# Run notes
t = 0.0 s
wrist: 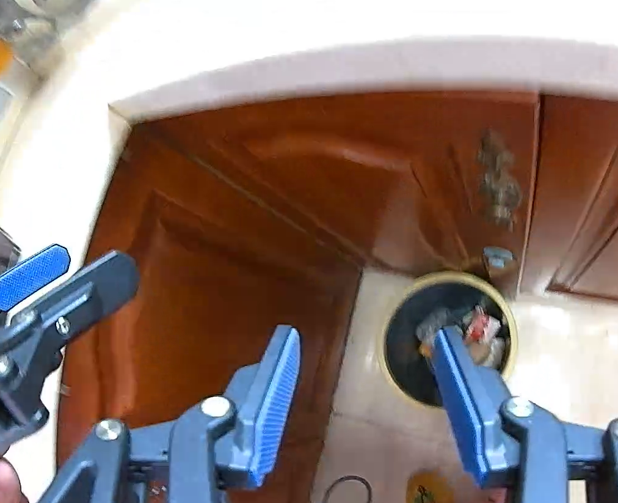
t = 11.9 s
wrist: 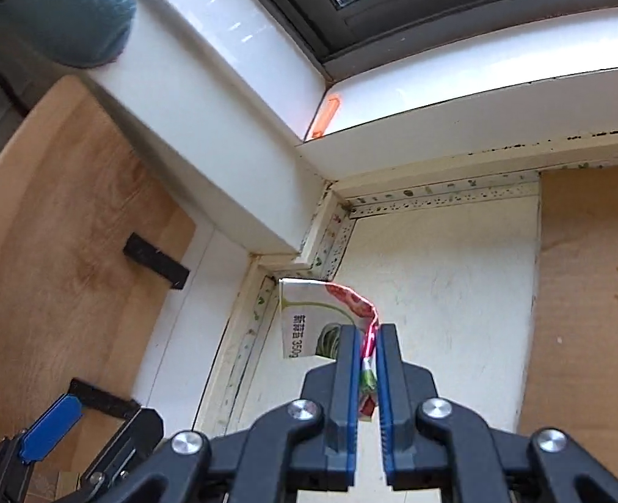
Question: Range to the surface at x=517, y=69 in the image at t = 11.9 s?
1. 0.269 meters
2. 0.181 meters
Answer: 1. 0.269 meters

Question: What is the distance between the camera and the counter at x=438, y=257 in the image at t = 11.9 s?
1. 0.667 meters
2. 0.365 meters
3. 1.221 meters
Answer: 2. 0.365 meters

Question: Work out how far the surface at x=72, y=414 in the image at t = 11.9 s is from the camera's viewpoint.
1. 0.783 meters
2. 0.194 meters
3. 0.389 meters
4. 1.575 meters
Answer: 2. 0.194 meters

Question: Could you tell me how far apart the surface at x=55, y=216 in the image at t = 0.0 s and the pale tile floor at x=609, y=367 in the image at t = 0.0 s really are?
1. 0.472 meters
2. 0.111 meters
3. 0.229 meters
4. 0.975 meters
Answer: 4. 0.975 meters

